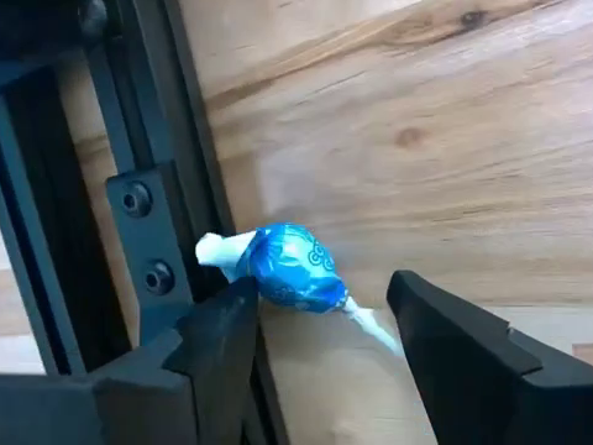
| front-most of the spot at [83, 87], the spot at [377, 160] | spot at [377, 160] |
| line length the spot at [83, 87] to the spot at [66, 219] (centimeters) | 4.2 |
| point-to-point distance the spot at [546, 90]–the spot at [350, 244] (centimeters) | 5.8 |
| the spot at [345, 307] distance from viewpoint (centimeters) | 11.2 |
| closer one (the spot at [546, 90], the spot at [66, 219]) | spot at [546, 90] |
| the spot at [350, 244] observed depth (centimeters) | 11.0 |
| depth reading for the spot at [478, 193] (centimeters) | 9.6 |
